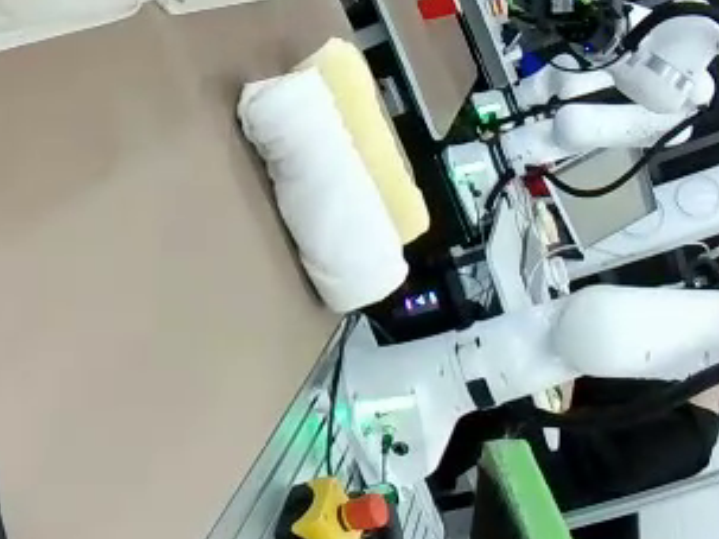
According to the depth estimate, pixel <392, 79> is 203 centimetres from the camera.
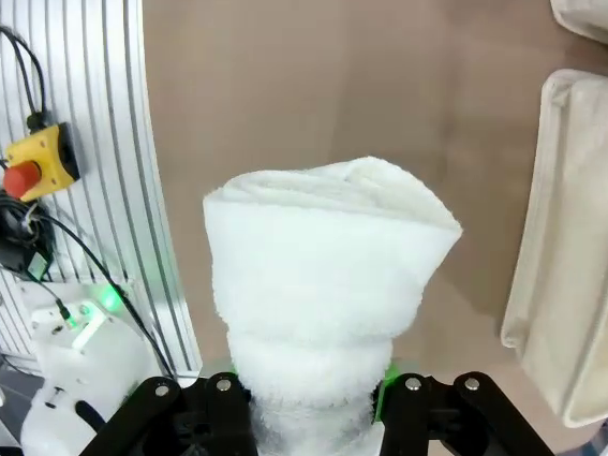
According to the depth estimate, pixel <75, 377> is 41 centimetres from the camera.
